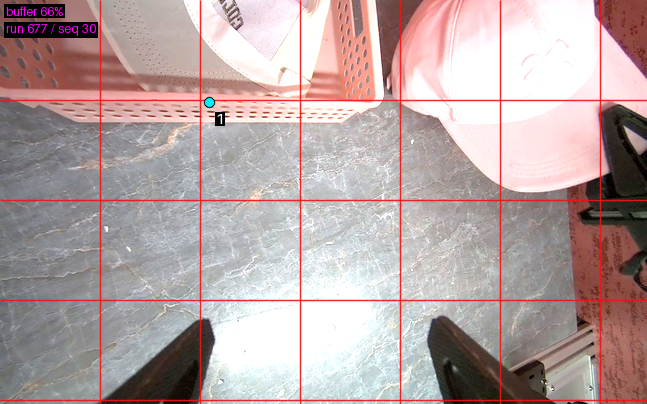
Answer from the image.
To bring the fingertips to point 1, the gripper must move 105 mm left, 68 mm up and 169 mm forward.
